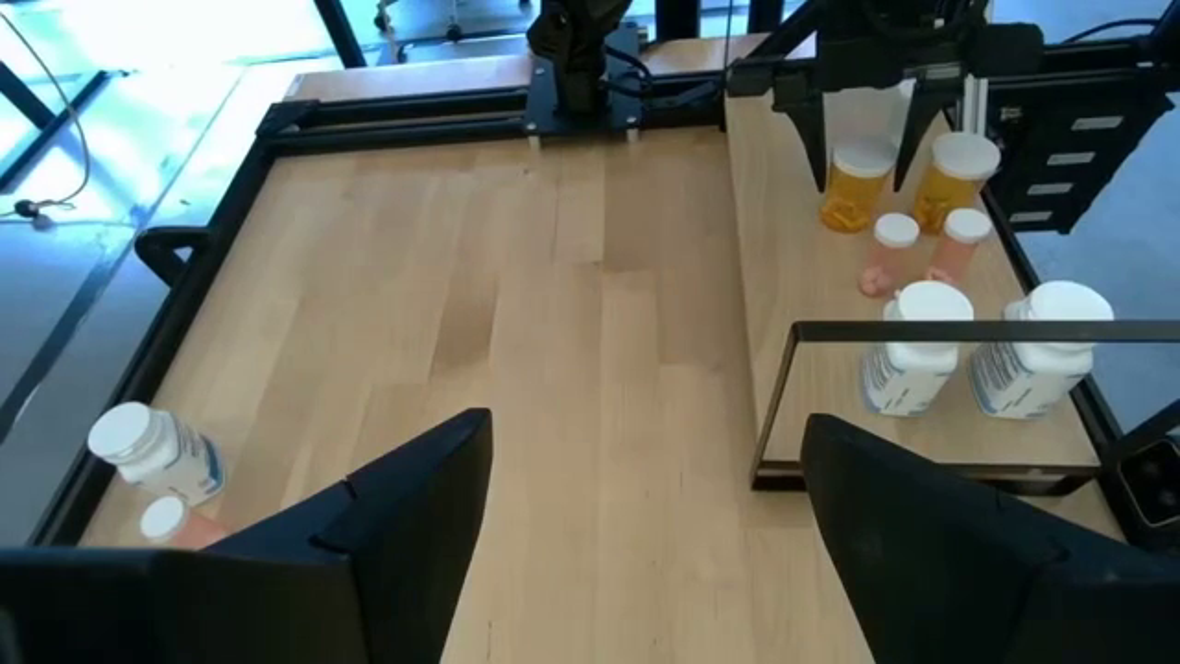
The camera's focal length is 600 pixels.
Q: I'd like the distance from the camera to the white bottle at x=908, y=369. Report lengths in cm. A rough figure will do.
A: 34 centimetres
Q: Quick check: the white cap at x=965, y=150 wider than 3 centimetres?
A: yes
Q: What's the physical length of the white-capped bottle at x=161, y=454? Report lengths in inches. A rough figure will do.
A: 4 inches
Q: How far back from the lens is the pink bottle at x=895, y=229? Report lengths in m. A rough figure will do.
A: 0.39 metres
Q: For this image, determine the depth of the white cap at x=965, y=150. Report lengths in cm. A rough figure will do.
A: 43 centimetres
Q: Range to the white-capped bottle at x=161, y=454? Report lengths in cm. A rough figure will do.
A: 40 centimetres
